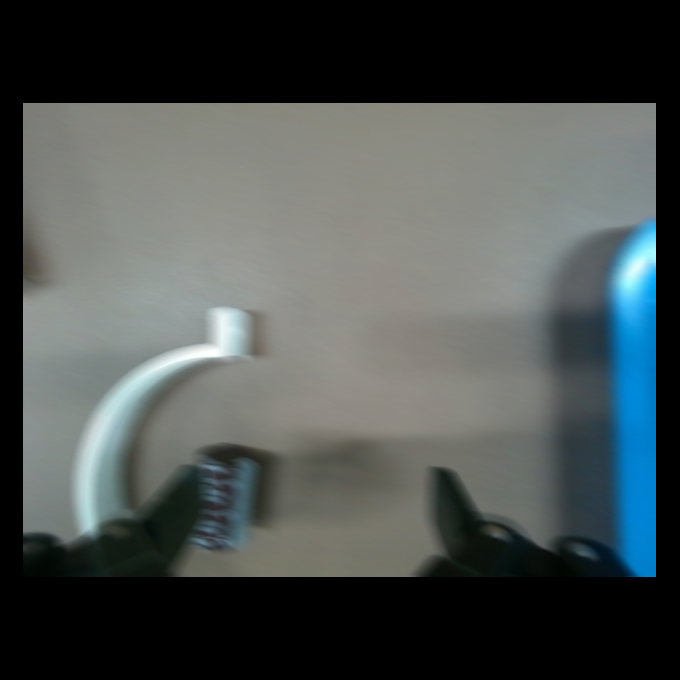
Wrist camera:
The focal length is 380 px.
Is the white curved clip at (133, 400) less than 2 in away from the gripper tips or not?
no
